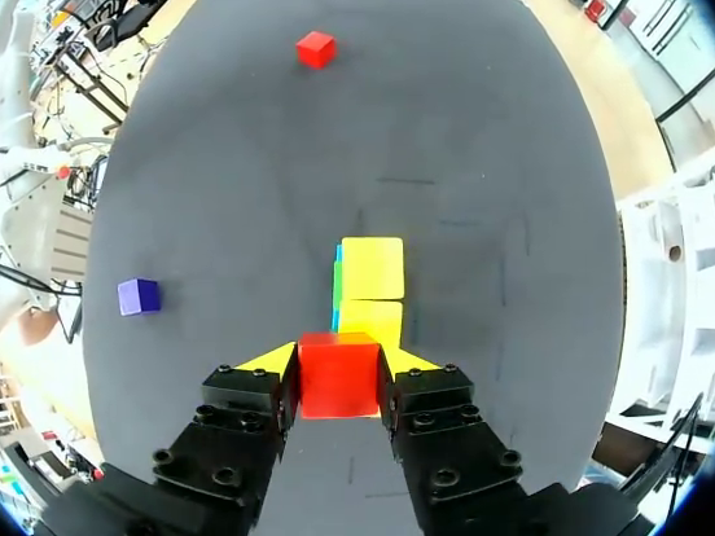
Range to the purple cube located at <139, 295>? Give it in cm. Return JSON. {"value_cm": 18.6}
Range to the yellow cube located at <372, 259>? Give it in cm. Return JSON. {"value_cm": 13.2}
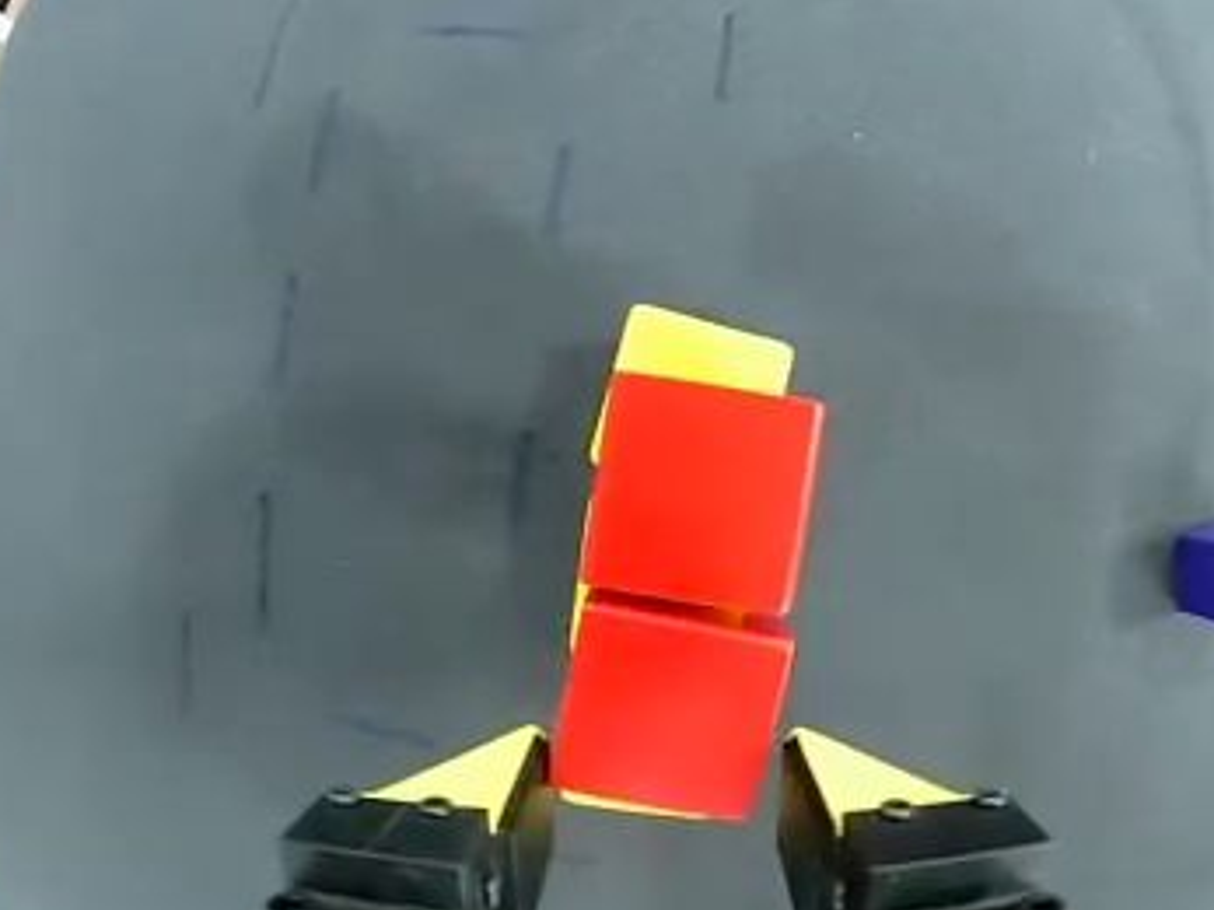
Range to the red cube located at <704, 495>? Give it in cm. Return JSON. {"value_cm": 9.9}
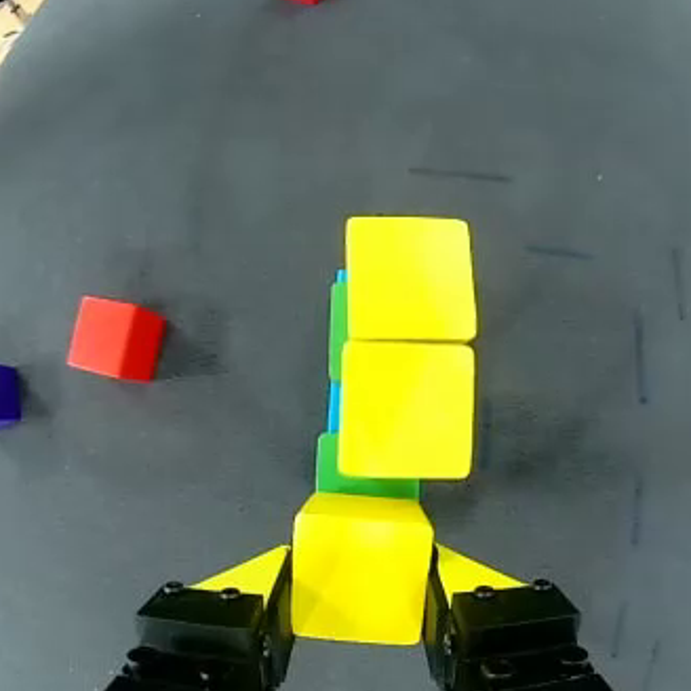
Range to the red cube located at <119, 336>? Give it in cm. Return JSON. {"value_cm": 15.5}
